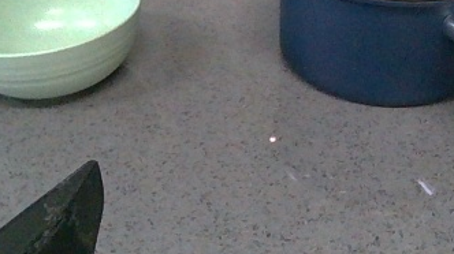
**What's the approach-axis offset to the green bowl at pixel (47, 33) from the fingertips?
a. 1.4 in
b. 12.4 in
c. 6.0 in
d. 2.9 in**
b

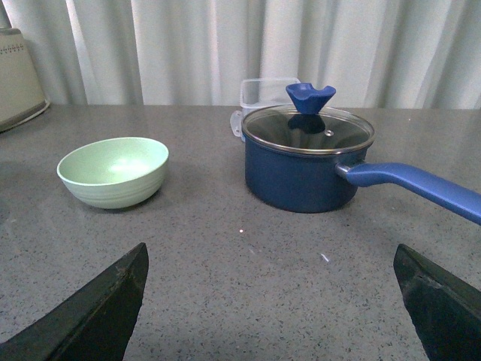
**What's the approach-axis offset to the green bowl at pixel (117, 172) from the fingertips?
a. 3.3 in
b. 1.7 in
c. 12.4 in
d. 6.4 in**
c

